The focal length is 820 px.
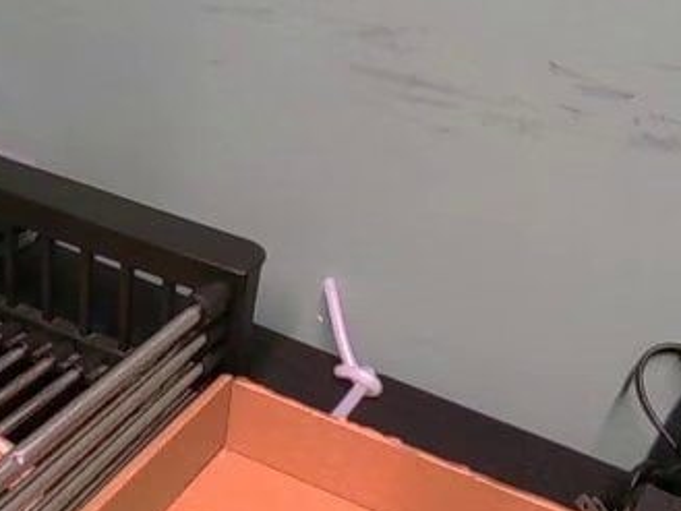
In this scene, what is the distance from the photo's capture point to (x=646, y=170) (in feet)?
1.223

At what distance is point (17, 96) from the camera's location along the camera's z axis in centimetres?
51.0

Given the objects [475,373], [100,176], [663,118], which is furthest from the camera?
[100,176]

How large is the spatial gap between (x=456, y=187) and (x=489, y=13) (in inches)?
3.32

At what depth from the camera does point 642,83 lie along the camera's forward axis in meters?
0.361

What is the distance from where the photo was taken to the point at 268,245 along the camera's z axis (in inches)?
18.50

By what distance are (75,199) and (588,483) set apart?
0.286m

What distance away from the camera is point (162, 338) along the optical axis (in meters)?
0.314

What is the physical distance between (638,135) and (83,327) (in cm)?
27.8

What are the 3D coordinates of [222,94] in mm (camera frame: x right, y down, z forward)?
(-64, -87, 447)

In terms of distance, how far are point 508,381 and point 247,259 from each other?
165 millimetres

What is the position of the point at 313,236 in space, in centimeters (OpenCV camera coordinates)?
(-1.5, -1.0, 45.6)

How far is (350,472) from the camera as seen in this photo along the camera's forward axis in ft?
1.157

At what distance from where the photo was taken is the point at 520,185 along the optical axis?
398 mm

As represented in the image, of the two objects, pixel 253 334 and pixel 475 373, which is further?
pixel 253 334

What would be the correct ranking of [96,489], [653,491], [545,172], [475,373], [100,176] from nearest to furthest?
[96,489]
[653,491]
[545,172]
[475,373]
[100,176]

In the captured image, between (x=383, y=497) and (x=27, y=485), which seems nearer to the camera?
(x=27, y=485)

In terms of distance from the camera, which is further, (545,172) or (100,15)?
(100,15)

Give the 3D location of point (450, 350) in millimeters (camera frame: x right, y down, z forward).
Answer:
(60, 53, 445)

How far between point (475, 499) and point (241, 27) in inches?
10.32

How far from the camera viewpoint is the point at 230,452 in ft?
1.230

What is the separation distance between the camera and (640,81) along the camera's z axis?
1.184 ft

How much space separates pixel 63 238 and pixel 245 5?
0.492ft
